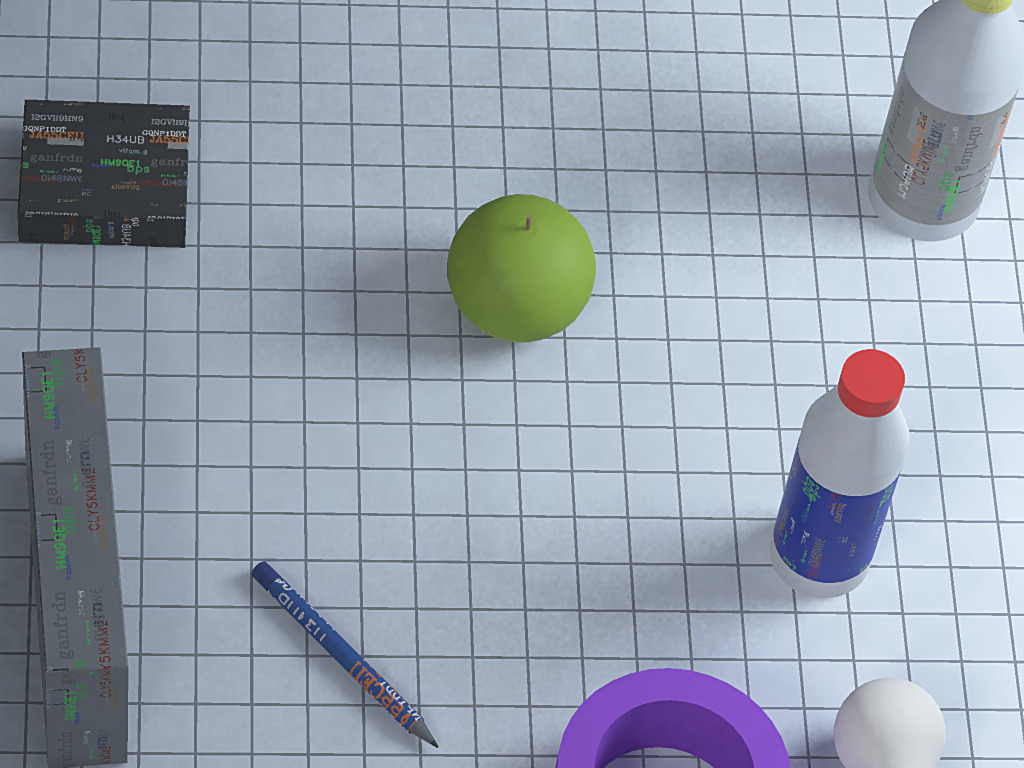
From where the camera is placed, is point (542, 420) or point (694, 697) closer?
point (694, 697)

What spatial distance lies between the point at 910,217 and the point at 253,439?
37.1 centimetres

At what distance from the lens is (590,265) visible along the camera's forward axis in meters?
1.99

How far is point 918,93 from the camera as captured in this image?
1986 mm

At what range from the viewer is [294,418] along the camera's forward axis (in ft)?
6.49

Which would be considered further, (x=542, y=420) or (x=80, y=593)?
(x=542, y=420)

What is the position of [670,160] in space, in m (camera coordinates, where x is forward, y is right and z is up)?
(2.089, 0.085, 0.120)

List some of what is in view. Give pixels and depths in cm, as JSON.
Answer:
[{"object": "box", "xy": [75, 558], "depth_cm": 181.3}, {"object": "pen", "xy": [342, 652], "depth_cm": 189.7}]

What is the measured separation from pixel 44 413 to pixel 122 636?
127mm

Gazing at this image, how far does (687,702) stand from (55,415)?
330 mm

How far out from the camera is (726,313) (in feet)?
6.69

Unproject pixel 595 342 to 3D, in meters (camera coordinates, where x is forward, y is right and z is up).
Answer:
(2.021, 0.043, 0.021)

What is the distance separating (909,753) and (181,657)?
1.164 ft

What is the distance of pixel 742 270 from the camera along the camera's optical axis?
2.05 meters

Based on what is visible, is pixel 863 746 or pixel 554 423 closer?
pixel 863 746

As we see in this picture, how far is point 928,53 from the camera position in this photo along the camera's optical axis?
1967 millimetres

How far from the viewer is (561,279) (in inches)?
77.48

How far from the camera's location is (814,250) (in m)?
2.06
